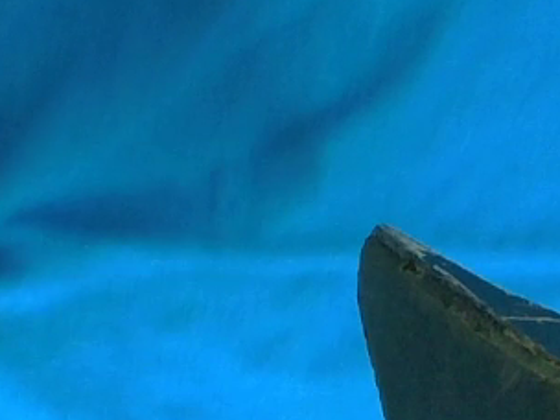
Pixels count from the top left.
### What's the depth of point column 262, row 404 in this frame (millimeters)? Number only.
207

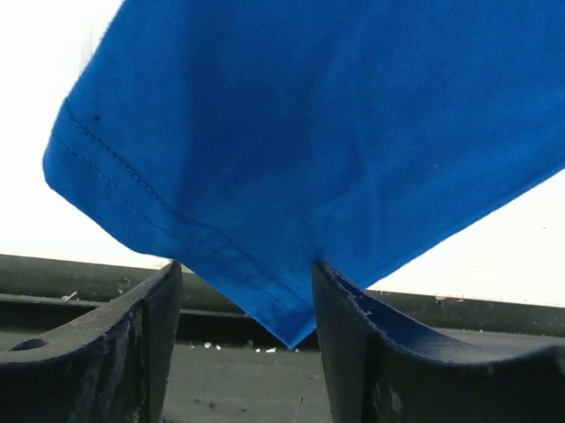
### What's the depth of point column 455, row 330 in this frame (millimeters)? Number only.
184

